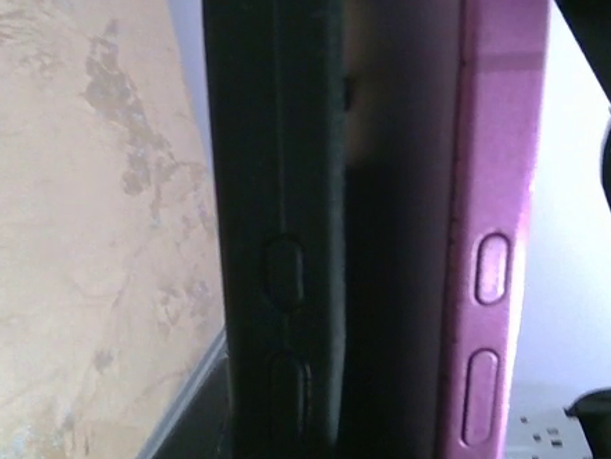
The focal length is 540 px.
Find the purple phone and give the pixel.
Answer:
(485,139)

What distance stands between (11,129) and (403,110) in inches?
13.82

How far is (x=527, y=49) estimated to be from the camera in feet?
0.158

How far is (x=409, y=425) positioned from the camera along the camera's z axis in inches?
2.61

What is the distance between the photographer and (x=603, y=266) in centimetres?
73.9

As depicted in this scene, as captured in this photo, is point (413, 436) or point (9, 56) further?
point (9, 56)

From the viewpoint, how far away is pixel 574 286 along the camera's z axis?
0.754m

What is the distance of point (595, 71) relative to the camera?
0.215 m

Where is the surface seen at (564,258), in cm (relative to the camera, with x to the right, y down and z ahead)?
(34.1, 3.7, 74.2)

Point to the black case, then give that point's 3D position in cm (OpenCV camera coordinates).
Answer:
(270,139), at (-0.3, -0.8, 4.7)

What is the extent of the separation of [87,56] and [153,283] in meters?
0.212

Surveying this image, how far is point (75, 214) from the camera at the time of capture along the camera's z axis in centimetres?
39.5

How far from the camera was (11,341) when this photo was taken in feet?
1.036

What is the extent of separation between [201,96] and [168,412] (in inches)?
15.89

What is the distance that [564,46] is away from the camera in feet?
2.150

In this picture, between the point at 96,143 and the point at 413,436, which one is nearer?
the point at 413,436

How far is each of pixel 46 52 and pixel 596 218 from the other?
0.668 m

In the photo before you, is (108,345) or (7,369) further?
(108,345)

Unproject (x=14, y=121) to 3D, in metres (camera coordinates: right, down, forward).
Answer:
(-0.194, -0.072, 0.343)
